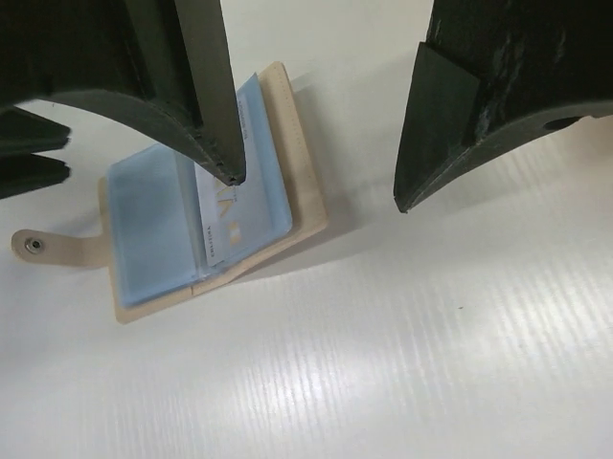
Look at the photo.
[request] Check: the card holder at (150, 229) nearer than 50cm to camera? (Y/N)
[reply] Y
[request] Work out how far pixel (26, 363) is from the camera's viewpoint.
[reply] 24.8cm
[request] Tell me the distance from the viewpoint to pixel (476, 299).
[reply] 16.8cm
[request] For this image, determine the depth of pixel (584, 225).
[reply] 16.1cm
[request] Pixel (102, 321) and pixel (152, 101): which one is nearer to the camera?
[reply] pixel (152, 101)
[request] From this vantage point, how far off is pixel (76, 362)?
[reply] 23.5cm
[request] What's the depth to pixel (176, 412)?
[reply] 20.4cm
